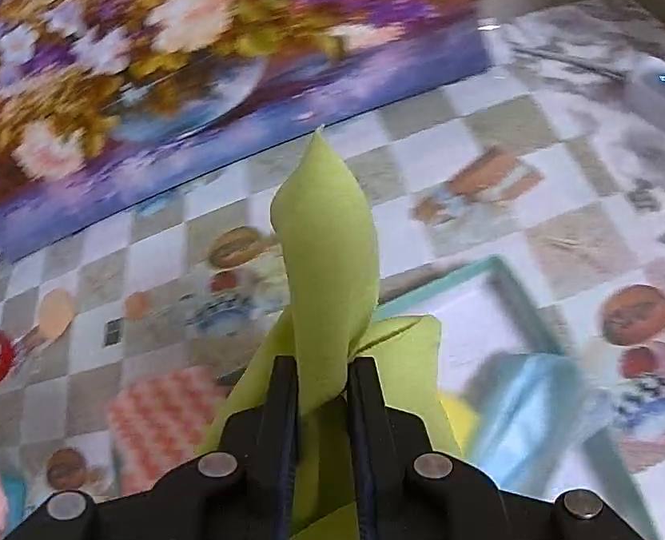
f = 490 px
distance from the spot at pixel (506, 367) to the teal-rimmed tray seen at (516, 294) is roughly 4.9 cm
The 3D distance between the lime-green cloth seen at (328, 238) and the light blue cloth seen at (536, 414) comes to 17.1 cm.
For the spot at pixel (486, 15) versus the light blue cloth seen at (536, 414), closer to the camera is the light blue cloth seen at (536, 414).
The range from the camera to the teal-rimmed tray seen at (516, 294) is 29.0 cm.
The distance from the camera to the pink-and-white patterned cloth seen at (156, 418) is 29.6 cm.
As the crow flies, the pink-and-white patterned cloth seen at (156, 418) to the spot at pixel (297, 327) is 21.5 cm.
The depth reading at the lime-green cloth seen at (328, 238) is 13.5 cm.
